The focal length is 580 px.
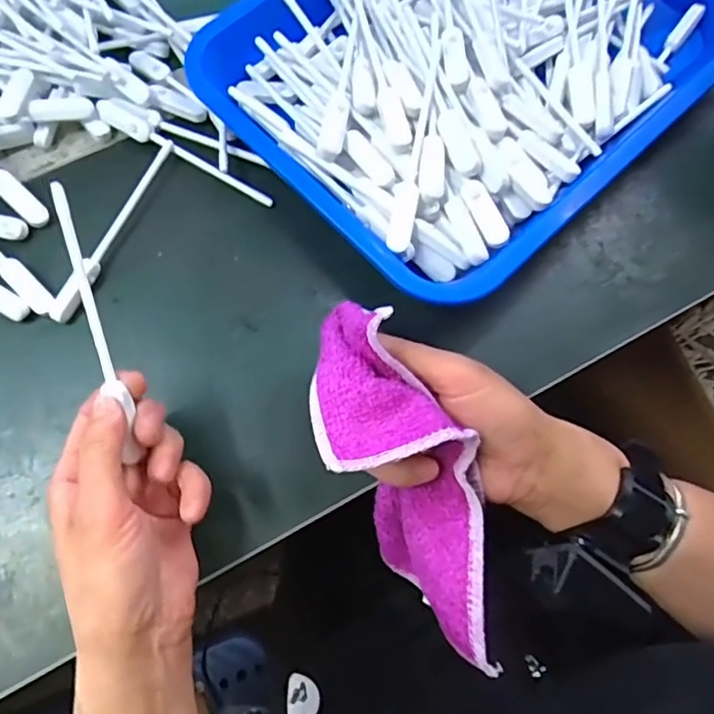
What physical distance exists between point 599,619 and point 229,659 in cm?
63.2

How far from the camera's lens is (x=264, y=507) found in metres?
0.344

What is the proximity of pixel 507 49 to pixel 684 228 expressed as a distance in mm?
172

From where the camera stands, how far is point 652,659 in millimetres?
315

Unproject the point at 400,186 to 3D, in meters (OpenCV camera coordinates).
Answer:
(0.026, -0.109, 0.366)

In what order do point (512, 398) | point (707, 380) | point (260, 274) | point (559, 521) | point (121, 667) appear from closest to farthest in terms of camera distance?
point (121, 667), point (512, 398), point (559, 521), point (260, 274), point (707, 380)

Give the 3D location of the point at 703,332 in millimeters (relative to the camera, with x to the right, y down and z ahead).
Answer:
(581, -46, 1041)

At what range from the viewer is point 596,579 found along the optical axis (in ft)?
1.072

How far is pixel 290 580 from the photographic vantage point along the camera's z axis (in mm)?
556

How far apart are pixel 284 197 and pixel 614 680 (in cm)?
33.7

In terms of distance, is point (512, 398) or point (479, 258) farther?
point (479, 258)

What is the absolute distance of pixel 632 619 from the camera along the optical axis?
339mm

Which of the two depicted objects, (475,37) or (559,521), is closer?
(559,521)

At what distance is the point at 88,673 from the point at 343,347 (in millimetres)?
192

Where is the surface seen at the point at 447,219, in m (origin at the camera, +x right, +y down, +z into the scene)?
(0.056, -0.088, 0.368)

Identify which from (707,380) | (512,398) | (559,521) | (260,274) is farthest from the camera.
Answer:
(707,380)

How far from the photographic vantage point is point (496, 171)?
1.183 ft

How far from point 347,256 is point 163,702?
269 mm

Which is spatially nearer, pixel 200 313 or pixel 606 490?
pixel 606 490

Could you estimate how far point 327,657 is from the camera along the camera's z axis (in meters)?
0.484

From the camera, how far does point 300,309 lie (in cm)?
37.9

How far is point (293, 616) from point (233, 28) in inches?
19.20

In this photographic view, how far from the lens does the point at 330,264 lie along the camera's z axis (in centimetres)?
38.5
